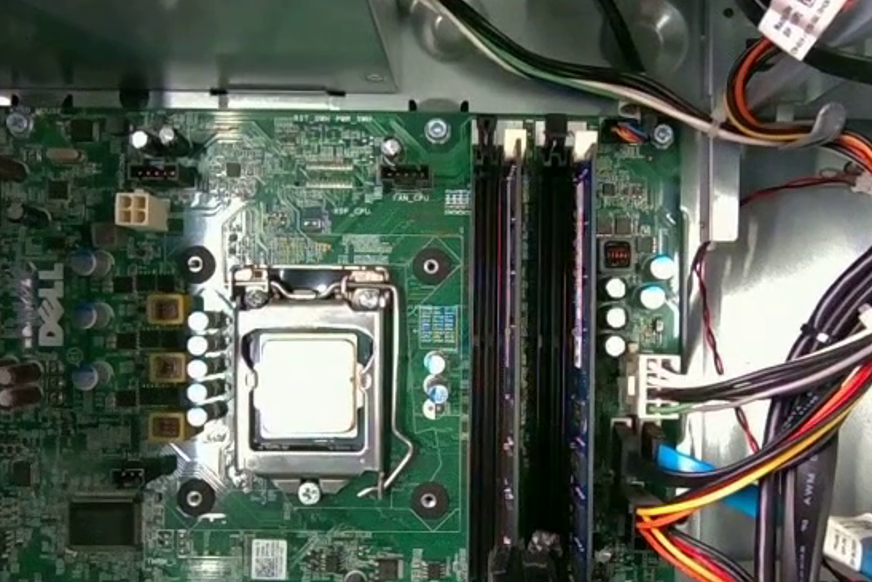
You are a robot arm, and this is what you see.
[request] how long is the CPU socket
[A] 2.6 in [B] 7.1 in [C] 4.3 in
[reply] [A] 2.6 in
[request] Width across the CPU socket, please.
[A] 3.8 in [B] 1.8 in
[reply] [B] 1.8 in
[request] Find the distance between the CPU socket and the camera.
[A] 17.1 in [B] 7.8 in [C] 37.5 in [D] 82.2 in
[reply] [B] 7.8 in
